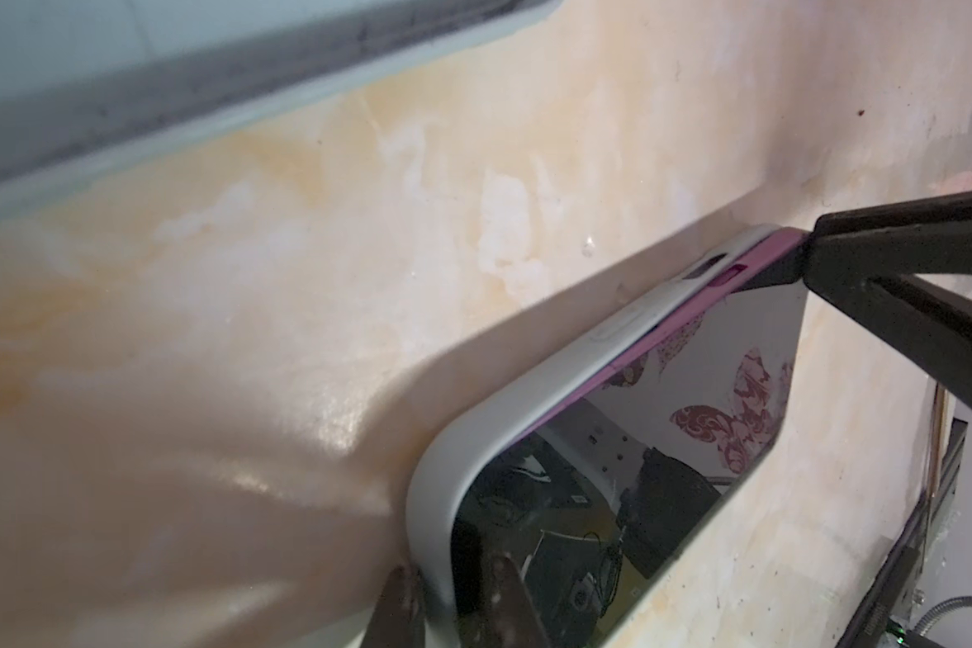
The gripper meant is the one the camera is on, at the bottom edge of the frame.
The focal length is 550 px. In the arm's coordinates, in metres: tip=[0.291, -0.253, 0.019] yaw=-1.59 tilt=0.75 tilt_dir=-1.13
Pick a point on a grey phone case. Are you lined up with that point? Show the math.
Grey phone case: pixel (439, 497)
Going straight down, the gripper lands at: (443, 602)
Gap right in the picture ≈ -0.001 m
Gap up in the picture ≈ 0.018 m
Picture right, in the arm's axes = (cos(yaw), sin(yaw)) = (cos(-1.59), sin(-1.59)) = (-0.019, -1.000)
Picture up, in the arm's axes = (-sin(yaw), cos(yaw)) = (1.000, -0.019)
Move = gap right × picture right + gap up × picture up = -0.001 × (-0.019, -1.000) + 0.018 × (1.000, -0.019) = (0.018, 0.001) m
Target = tip + move = (0.291, -0.253) + (0.018, 0.001) = (0.309, -0.252) m
Length of the move = √(0.018² + 0.001²) = 0.018 m
Lined up (within 0.02 m)? 0.018 < 0.02, so yes
